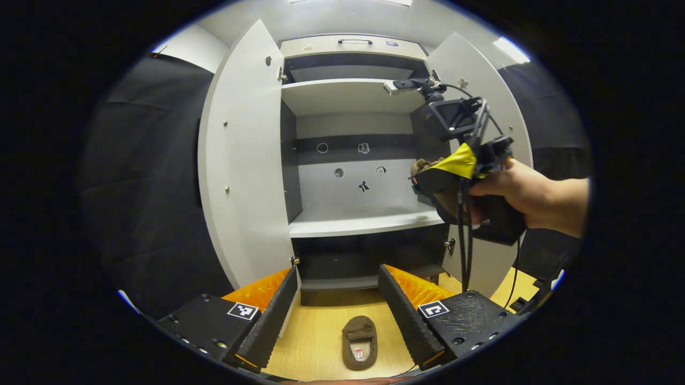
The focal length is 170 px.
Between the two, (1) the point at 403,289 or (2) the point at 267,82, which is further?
(2) the point at 267,82

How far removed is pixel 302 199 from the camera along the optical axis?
685mm

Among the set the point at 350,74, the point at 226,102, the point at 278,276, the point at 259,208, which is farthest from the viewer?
the point at 350,74

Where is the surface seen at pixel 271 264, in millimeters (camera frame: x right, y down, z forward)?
(-135, 150, 281)

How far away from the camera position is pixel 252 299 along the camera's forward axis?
0.080m

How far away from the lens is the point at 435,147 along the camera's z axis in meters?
0.512

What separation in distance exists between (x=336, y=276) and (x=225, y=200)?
43.7 centimetres

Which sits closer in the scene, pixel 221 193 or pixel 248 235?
pixel 221 193

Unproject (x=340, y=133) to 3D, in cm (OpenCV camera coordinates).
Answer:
(-0.6, -28.9, 66.7)

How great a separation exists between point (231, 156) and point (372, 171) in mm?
564

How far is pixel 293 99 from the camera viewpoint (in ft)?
1.592

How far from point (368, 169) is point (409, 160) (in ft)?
0.633

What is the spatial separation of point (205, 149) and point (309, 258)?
57.3 centimetres

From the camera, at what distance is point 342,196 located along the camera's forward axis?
2.252 ft

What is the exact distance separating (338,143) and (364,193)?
256 millimetres

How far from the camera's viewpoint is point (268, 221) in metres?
0.305

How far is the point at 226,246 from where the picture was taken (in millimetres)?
162

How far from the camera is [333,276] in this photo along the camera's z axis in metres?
0.485

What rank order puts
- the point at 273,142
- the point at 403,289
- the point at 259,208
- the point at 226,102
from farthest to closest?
the point at 273,142 → the point at 259,208 → the point at 226,102 → the point at 403,289

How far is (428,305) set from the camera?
0.067m

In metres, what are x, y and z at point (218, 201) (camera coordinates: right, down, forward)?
(-0.142, 0.009, 0.160)

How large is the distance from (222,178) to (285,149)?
1.188ft

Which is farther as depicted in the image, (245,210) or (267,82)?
(267,82)
